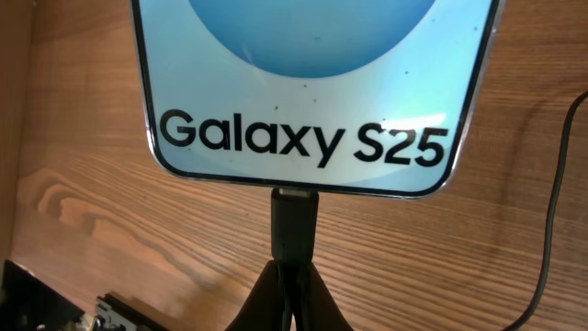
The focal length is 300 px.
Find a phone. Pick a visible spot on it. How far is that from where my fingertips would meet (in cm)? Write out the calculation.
Where the fingertips would meet: at (290, 274), depth ≈ 9.5 cm
Phone: at (309, 93), depth ≈ 5.6 cm
Forward = object depth - fingertip depth = 5.6 - 9.5 = -3.9 cm
Right of the fingertips ≈ 0.4 cm
Down from the fingertips ≈ -4.8 cm
Straight-line distance = √(forward² + right² + down²) = √((-3.9)² + 0.4² + (-4.8)²) = 6.2 cm
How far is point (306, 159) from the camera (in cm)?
6.1
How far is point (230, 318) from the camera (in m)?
0.38
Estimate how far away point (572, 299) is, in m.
0.23
